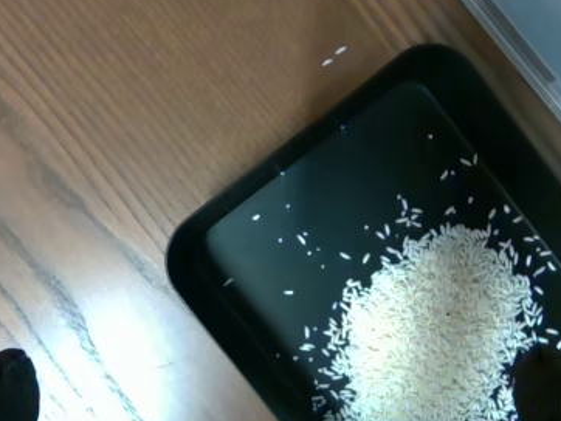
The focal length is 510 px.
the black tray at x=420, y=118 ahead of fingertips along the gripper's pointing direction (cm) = 20.8
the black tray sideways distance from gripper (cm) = right by 8.6
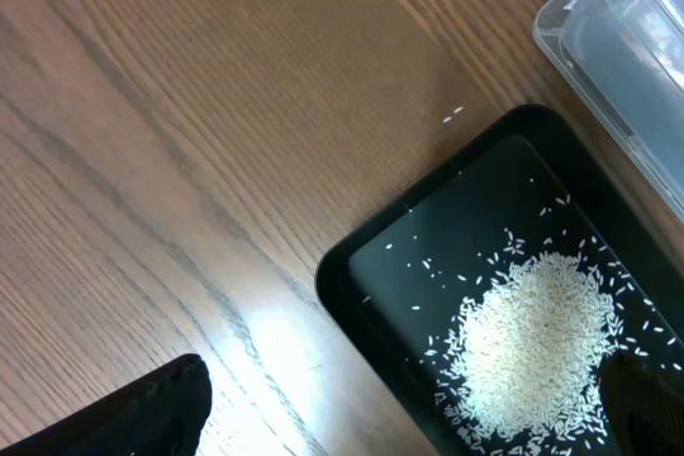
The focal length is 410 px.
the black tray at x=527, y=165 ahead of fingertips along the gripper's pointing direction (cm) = 21.0
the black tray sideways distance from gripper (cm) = right by 8.9
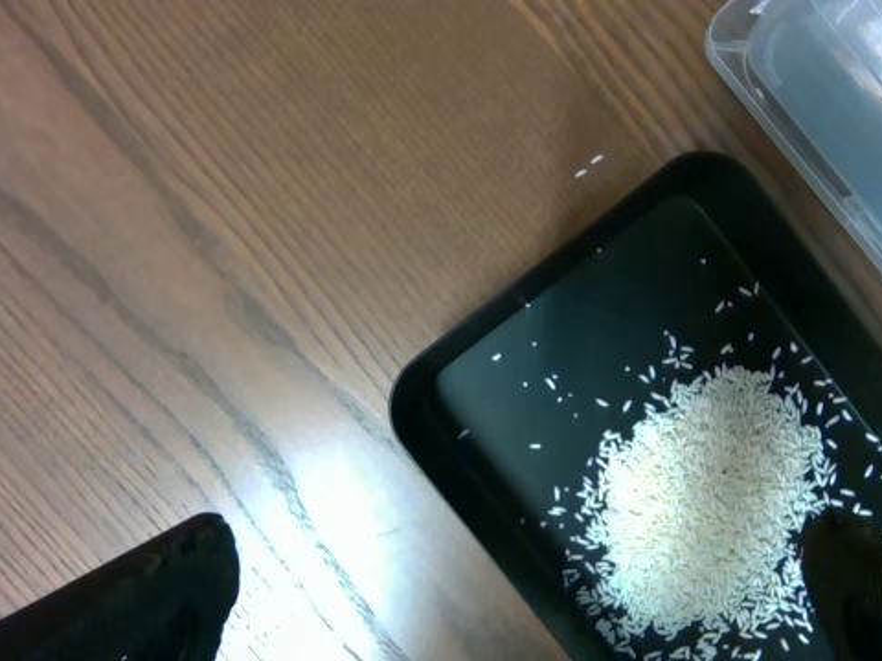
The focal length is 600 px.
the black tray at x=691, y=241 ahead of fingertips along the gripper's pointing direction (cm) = 20.8
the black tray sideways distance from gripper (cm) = right by 8.6
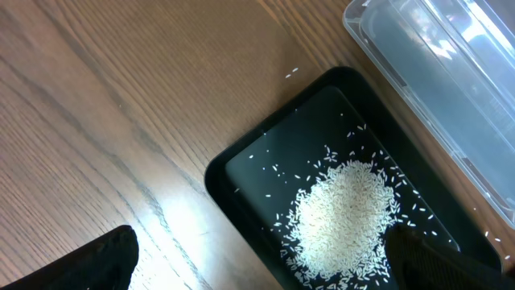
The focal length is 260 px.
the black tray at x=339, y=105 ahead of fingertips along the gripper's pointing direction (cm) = 20.9
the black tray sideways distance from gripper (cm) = right by 8.8
